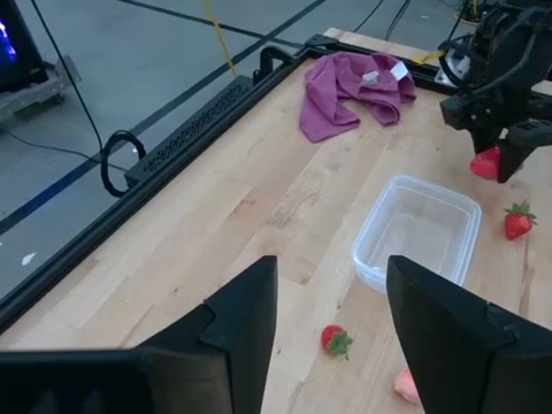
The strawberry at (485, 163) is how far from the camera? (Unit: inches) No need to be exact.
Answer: ~20in
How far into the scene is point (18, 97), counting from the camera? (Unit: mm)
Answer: ~1973mm
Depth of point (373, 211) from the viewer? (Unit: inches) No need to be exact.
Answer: ~18in
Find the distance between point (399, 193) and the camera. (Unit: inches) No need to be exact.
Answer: ~19in
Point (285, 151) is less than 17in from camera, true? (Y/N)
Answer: N
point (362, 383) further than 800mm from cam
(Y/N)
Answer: N
